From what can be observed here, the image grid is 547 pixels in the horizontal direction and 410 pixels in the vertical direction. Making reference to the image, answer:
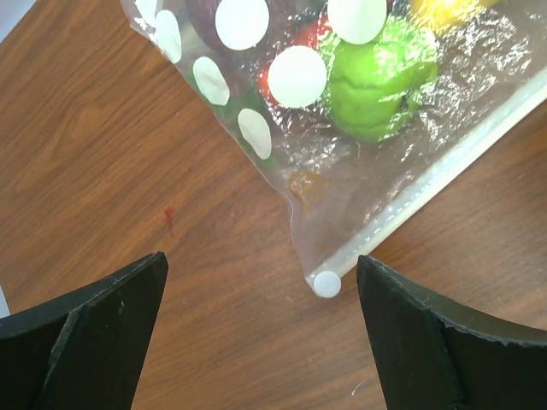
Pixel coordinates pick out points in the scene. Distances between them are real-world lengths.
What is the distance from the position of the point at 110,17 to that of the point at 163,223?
0.693 ft

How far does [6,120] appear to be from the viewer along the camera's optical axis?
1.219 feet

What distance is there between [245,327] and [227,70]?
18.7cm

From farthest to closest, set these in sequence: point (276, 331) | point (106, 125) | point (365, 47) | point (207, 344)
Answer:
point (106, 125)
point (207, 344)
point (276, 331)
point (365, 47)

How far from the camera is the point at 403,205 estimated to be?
0.597 feet

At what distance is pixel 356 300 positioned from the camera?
231 millimetres

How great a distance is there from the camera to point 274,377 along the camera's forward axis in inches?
9.87

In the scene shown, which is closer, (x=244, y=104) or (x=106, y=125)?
(x=244, y=104)

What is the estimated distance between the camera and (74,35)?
33.8 centimetres

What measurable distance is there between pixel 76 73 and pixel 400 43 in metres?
0.323

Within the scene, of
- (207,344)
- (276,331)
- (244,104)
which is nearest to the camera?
(244,104)

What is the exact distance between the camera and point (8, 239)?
0.364 m

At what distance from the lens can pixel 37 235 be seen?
0.348 meters

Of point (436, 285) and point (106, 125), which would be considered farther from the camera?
point (106, 125)

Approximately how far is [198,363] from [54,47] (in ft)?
1.153

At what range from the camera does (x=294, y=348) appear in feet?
0.807

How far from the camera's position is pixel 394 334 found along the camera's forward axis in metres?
0.102

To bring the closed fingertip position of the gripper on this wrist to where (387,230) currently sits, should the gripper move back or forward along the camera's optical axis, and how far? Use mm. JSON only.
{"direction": "forward", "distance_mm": 37}

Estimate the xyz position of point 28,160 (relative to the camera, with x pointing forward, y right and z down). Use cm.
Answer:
(35.6, -27.1, -5.2)

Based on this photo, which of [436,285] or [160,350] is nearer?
[436,285]

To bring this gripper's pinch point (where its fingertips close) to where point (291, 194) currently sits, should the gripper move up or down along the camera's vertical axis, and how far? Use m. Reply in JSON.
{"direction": "up", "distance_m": 0.032}

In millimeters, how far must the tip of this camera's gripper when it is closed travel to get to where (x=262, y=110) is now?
80

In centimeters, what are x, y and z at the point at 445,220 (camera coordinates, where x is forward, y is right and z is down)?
(21.4, 10.7, 0.8)

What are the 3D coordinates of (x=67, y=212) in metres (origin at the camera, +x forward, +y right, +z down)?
(0.333, -0.213, 0.005)

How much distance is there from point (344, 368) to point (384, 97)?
181 mm

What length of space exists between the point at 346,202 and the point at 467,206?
0.276 feet

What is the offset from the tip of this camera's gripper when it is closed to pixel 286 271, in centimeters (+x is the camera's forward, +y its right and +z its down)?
(10.2, 1.4, 2.3)
